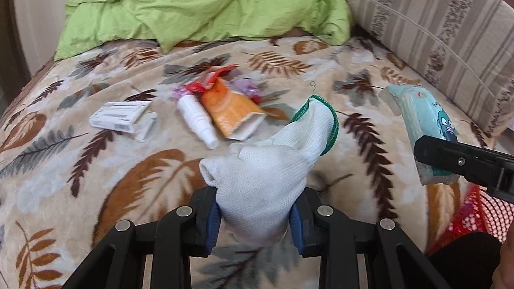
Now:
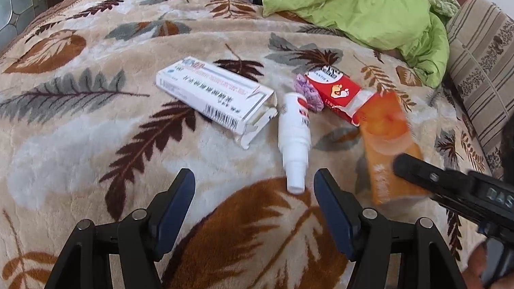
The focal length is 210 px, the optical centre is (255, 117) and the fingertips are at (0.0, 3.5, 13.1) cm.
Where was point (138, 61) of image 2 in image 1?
[78, 116]
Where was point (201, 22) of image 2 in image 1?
[115, 77]
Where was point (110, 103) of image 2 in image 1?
[68, 144]
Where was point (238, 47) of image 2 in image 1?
[141, 84]
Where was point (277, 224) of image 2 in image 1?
[159, 176]
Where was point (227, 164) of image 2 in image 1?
[131, 152]
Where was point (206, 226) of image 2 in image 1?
[119, 186]
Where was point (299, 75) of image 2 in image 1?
[176, 86]
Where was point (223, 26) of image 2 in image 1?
[130, 74]
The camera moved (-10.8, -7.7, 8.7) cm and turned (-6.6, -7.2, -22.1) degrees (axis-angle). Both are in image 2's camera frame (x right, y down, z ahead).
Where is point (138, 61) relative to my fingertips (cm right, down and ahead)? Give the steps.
In image 1: (78, 116)
Lens distortion: too large to triangulate
Depth ≈ 20.4 cm
Right of the camera ≈ -13.2 cm
Down from the camera ≈ -6.2 cm
Offset = (right, down, depth) − fingertips = (-13.2, -6.2, 20.4) − (0.0, 3.5, 13.1) = (-13.2, -9.7, 7.3) cm
If I closed now, would that point be between the fingertips? no
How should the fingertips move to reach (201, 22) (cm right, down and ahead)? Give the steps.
In image 1: (115, 77)
Lens distortion: too large to triangulate
Depth ≈ 30.4 cm
Right of the camera ≈ -8.6 cm
Down from the camera ≈ -15.1 cm
Offset = (right, down, depth) − fingertips = (-8.6, -15.1, 30.4) − (0.0, 3.5, 13.1) = (-8.6, -18.6, 17.3) cm
If I closed now, would that point be between the fingertips? no
